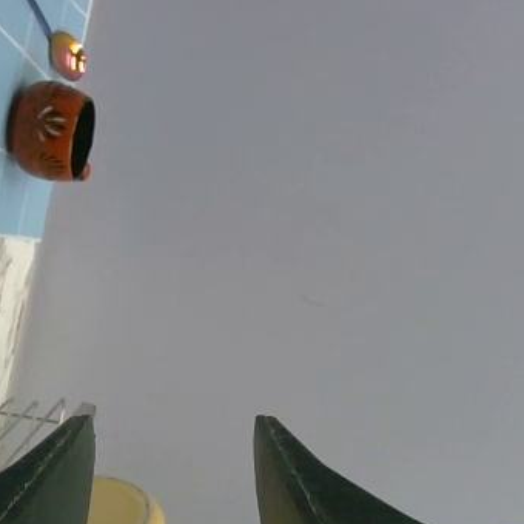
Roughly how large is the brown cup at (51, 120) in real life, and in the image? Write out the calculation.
Physical span ≈ 7.8 cm
Endpoints: (44, 177), (56, 82)
Span in pixels = √((56 − 44)² + (177 − 82)²) = 96 px
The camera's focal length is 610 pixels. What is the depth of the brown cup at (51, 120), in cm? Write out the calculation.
Distance = focal length × physical span ÷ span in pixels = 610 × 7.8 ÷ 96 = 49.6 cm
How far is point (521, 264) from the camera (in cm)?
66.4
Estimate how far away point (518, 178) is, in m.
0.65
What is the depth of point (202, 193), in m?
0.69
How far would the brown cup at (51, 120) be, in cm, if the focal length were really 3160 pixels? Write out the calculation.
Distance = focal length × physical span ÷ span in pixels = 3160 × 7.8 ÷ 96 = 256.8 cm
